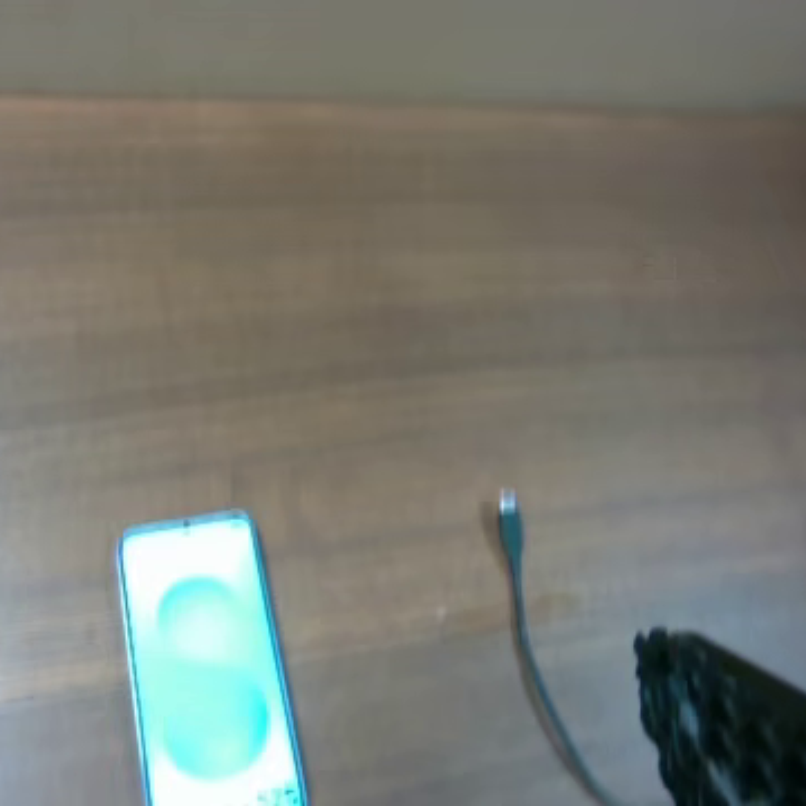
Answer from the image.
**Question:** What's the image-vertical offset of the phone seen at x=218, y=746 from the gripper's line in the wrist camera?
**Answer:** Down by 21.5 cm.

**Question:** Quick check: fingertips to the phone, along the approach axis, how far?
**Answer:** 15.8 cm.

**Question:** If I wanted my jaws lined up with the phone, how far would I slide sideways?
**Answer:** Left by 4.7 cm.

